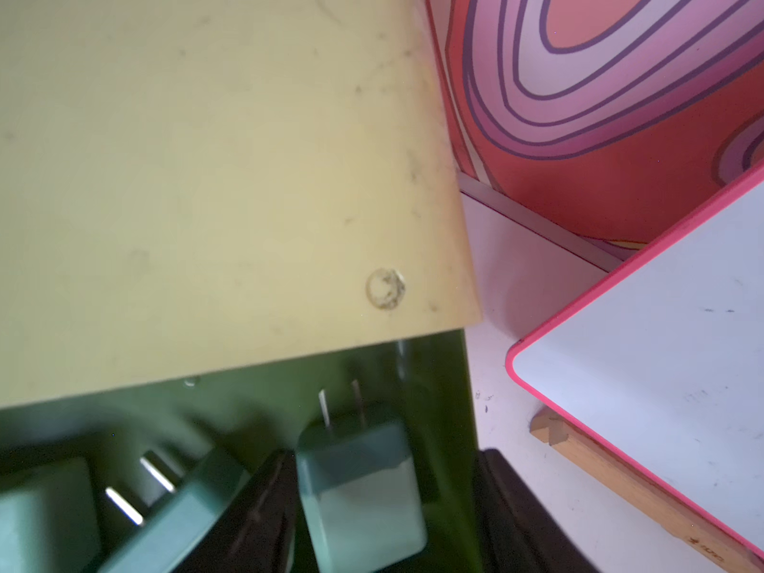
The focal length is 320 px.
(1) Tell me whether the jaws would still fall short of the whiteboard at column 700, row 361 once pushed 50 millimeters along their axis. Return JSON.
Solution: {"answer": true}
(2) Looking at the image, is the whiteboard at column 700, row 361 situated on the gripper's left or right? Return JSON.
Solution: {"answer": "right"}
